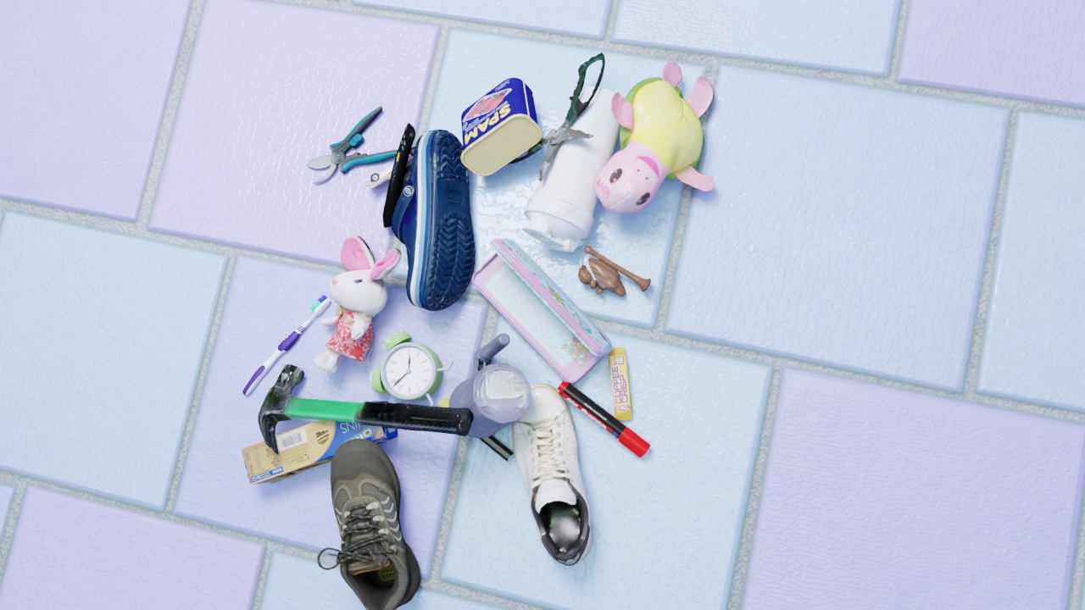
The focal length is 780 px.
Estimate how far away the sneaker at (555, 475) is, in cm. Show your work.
Opposite edges: (536, 384), (567, 565)
Actual size parallel to the image plane ≈ 24.0 cm
Size in pixels = √((567 - 536)² + (565 - 384)²) = 184 px
Distance from the camera = focal length · actual size / size in pixels = 780 · 24.0 / 184 = 101.7 cm
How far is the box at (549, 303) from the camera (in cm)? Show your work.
Opposite edges: (493, 239), (605, 356)
Actual size parallel to the image plane ≈ 21.7 cm
Size in pixels = √((605 - 493)² + (356 - 239)²) = 162 px
Distance from the camera = focal length · actual size / size in pixels = 780 · 21.7 / 162 = 104.5 cm
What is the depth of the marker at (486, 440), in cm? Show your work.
Opposite edges: (441, 400), (511, 457)
Actual size parallel to the image plane ≈ 12.4 cm
Size in pixels = √((511 - 441)² + (457 - 400)²) = 90 px
Distance from the camera = focal length · actual size / size in pixels = 780 · 12.4 / 90 = 107.5 cm
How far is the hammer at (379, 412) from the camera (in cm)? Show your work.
Opposite edges: (260, 429), (471, 410)
Actual size parallel to the image plane ≈ 27.8 cm
Size in pixels = √((471 - 260)² + (429 - 410)²) = 212 px
Distance from the camera = focal length · actual size / size in pixels = 780 · 27.8 / 212 = 102.3 cm
